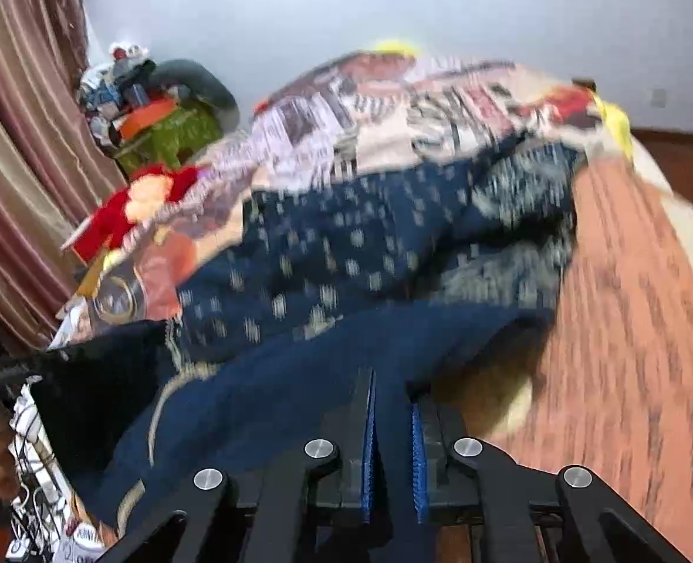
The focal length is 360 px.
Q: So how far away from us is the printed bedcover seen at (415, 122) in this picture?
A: 47.6cm.
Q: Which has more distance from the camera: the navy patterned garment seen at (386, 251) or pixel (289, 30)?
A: Pixel (289, 30).
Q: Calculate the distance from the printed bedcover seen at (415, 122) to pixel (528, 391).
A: 42.8cm.
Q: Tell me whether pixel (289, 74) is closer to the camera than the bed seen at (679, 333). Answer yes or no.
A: No.
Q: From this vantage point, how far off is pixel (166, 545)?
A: 5.1cm.
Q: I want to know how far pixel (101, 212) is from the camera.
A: 70.8cm.
